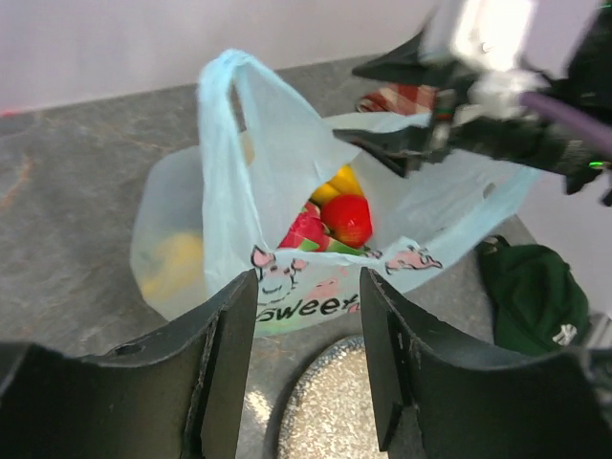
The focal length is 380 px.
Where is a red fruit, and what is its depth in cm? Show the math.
Location: (345, 214)
Edges: (342, 195), (350, 246)
Size in pixels = sqrt((350 - 342)^2 + (246 - 195)^2) = 52 px
True size ≈ 6.9 cm
Distance from the camera = focal length * true size / size in pixels = 380 * 6.9 / 52 = 50.4 cm
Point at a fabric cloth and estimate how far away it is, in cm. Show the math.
Location: (536, 295)
Edges: (492, 300), (577, 283)
Size in pixels = sqrt((577 - 492)^2 + (300 - 283)^2) = 87 px
True size ≈ 13.6 cm
Distance from the camera = focal length * true size / size in pixels = 380 * 13.6 / 87 = 59.4 cm
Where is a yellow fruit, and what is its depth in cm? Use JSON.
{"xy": [330, 193], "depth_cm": 51.6}
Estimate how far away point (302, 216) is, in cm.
44.7
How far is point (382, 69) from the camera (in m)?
0.322
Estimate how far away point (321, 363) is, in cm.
45.6
